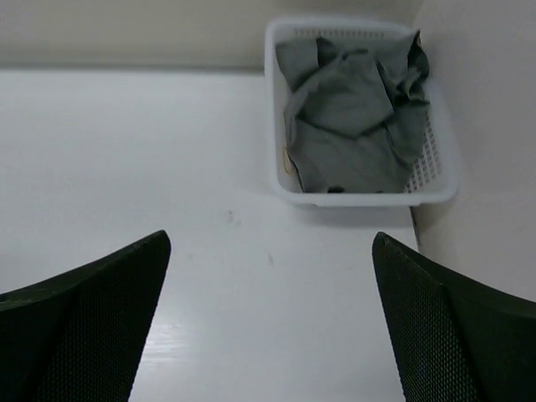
To grasp the basket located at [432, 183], the jaws have to slide right.
Along the gripper's pointing direction, the basket lies ahead of the fingertips by 26.5 centimeters.
